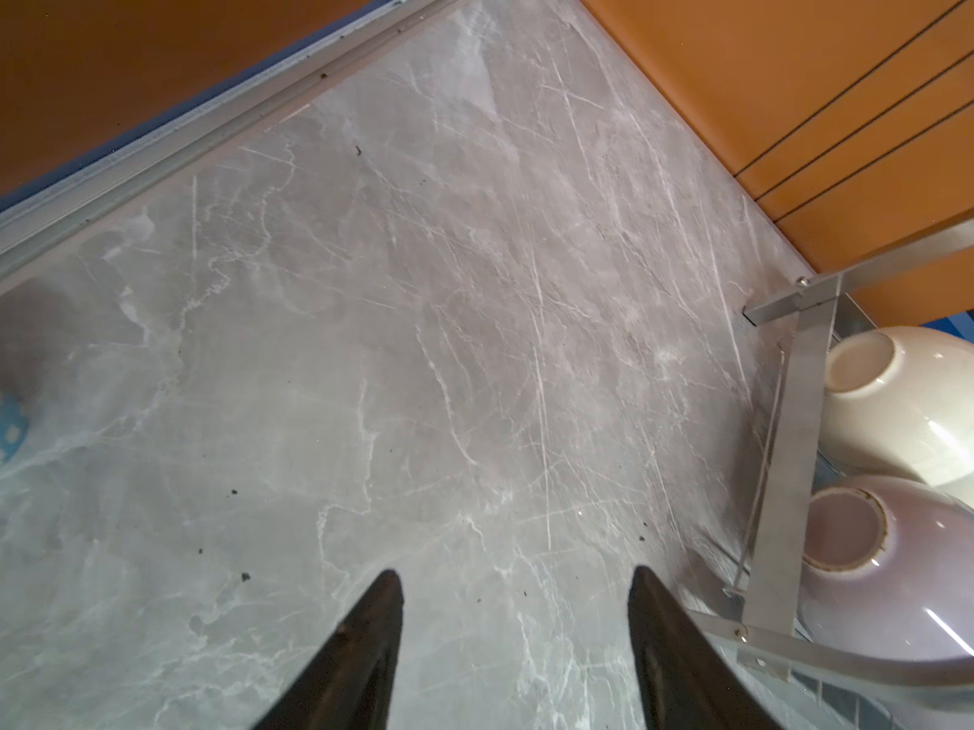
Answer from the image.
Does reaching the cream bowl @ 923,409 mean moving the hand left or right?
Right, I think.

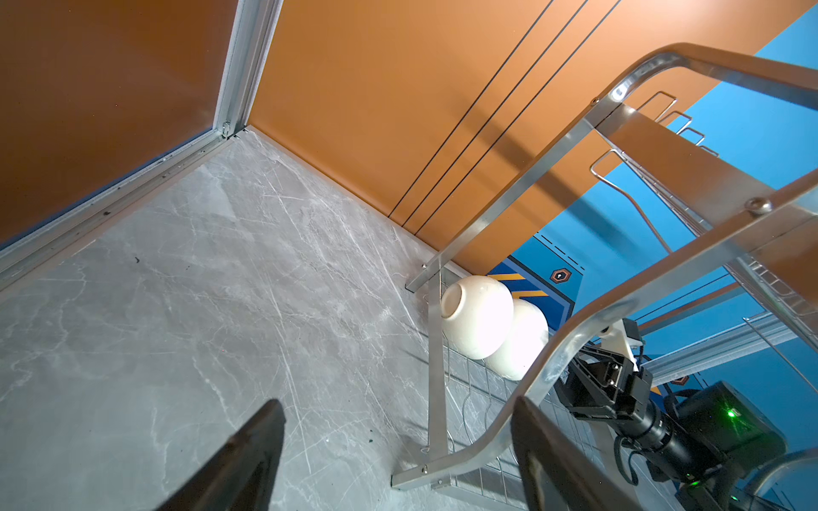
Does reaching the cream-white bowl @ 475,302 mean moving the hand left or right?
Right, I think.

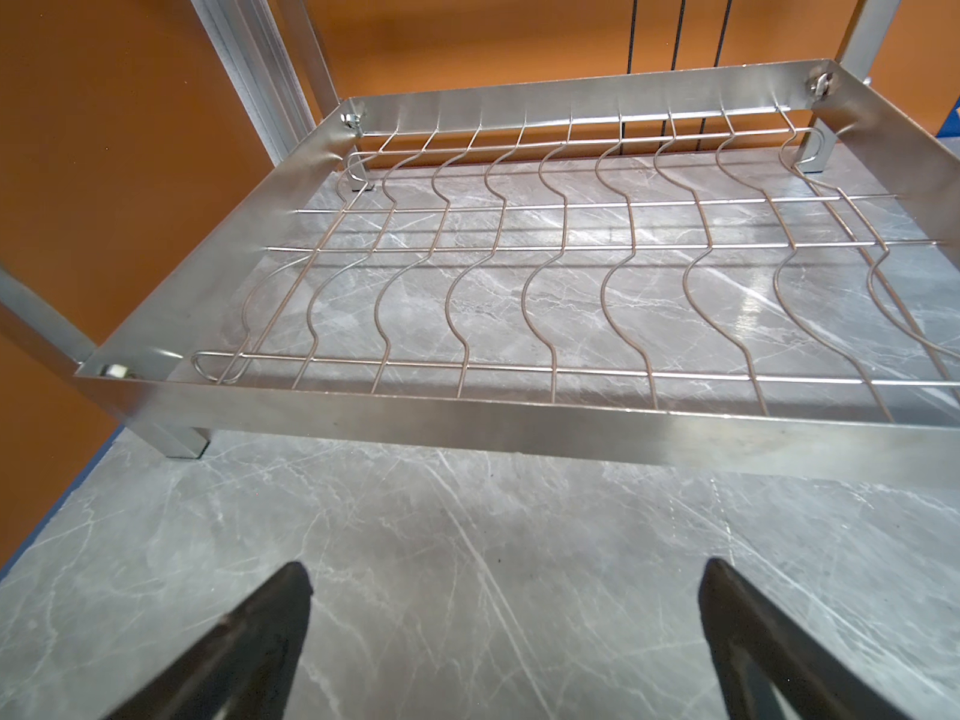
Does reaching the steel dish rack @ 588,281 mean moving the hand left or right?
Right, I think.

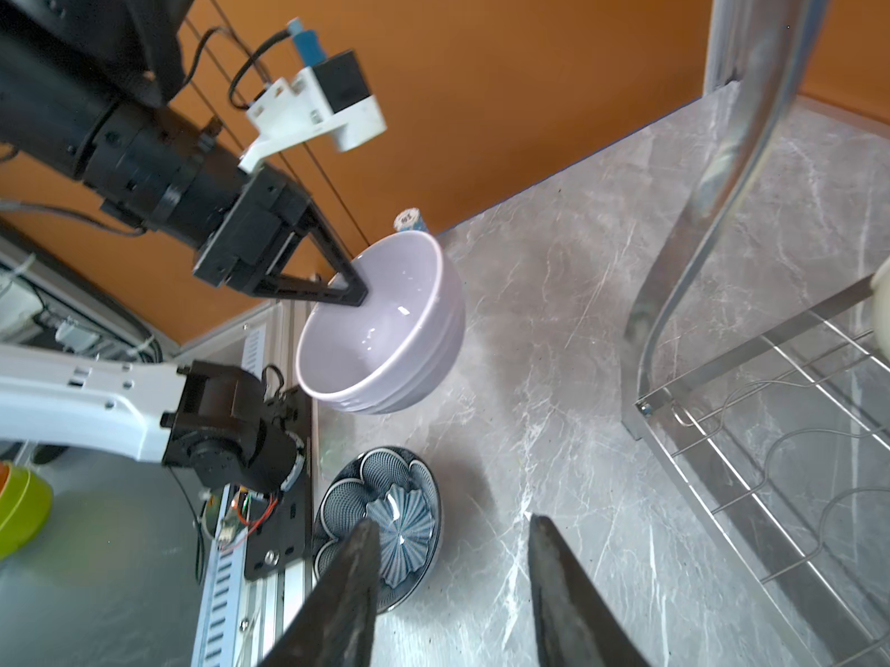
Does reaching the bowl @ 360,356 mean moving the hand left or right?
Left, I think.

